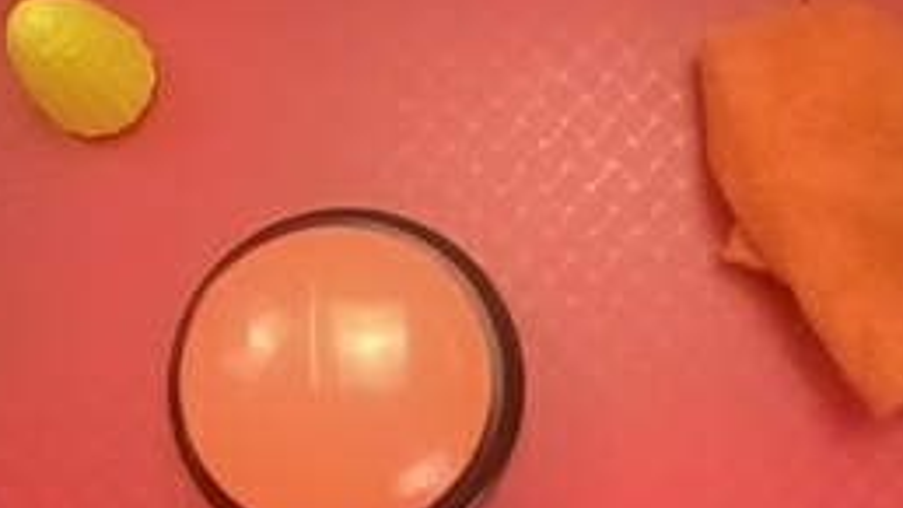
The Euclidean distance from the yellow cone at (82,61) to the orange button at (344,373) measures 0.10 metres.
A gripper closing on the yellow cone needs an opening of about 0.04 metres.
